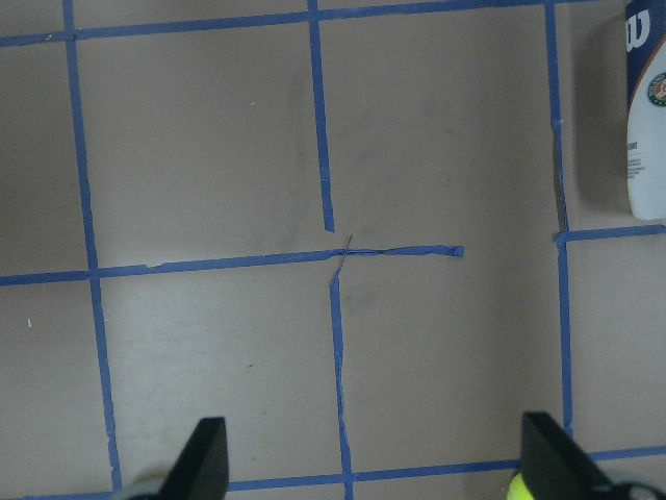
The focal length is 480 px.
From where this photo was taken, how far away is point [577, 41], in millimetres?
486 millimetres or so.
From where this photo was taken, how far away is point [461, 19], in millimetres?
482 millimetres or so.
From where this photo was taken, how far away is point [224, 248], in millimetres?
497 millimetres or so.
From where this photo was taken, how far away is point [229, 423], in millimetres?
512 millimetres or so.
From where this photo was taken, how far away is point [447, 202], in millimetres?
496 millimetres or so.
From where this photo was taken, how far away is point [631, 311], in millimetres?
509 millimetres or so.
